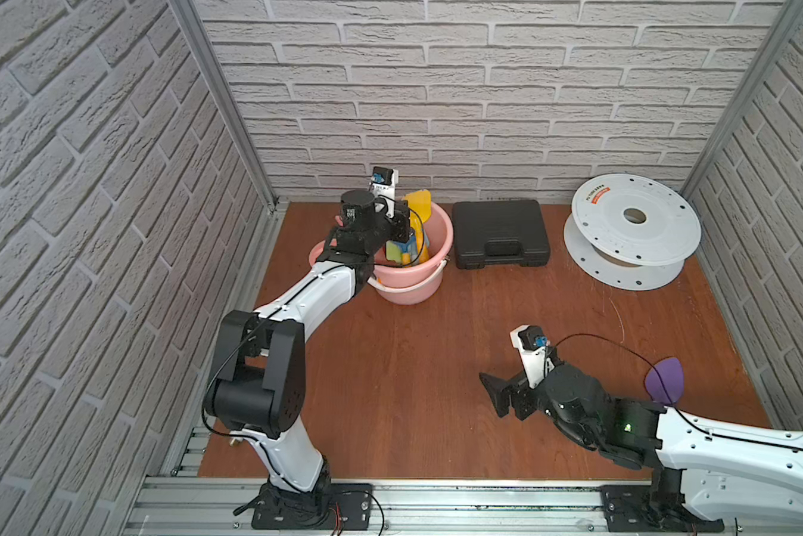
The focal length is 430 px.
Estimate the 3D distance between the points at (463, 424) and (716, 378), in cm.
54.6
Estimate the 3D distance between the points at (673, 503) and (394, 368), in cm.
54.5
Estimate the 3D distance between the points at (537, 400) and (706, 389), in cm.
46.1
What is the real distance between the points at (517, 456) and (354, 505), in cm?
30.5
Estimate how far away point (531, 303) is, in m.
1.025
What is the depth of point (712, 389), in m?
0.896
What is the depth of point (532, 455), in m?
0.817
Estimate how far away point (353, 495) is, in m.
0.760
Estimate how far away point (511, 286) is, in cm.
105.4
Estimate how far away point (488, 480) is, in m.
0.798
